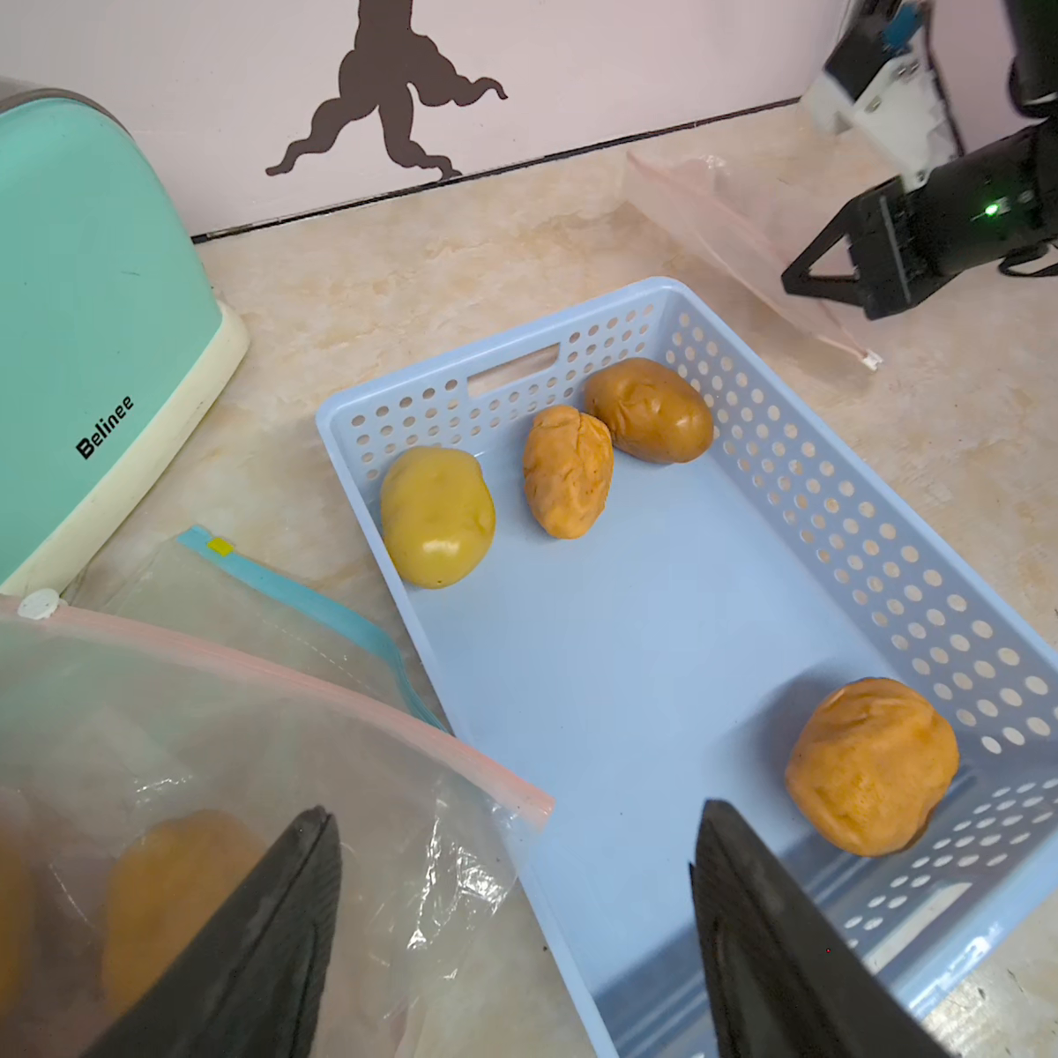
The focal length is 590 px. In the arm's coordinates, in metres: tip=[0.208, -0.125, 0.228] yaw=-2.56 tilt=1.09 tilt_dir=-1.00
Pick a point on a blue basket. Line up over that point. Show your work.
Blue basket: at (638, 655)
Where the gripper would land: (501, 916)
Error right in the image ≈ 0.080 m
Error up in the image ≈ 0.118 m
Image right, in the arm's axes = (cos(yaw), sin(yaw)) = (cos(-2.56), sin(-2.56)) = (-0.836, -0.549)
Image up, in the arm's axes = (-sin(yaw), cos(yaw)) = (0.549, -0.836)
Move = error right · image right + error up · image up = 0.080 · (-0.836, -0.549) + 0.118 · (0.549, -0.836) = (-0.002, -0.143) m
Target = tip + move = (0.208, -0.125) + (-0.002, -0.143) = (0.206, -0.268) m
Length of the move = √((-0.002)² + (-0.143)²) = 0.143 m
Lined up before the move (within 0.02 m)? 0.143 ≥ 0.02, so no
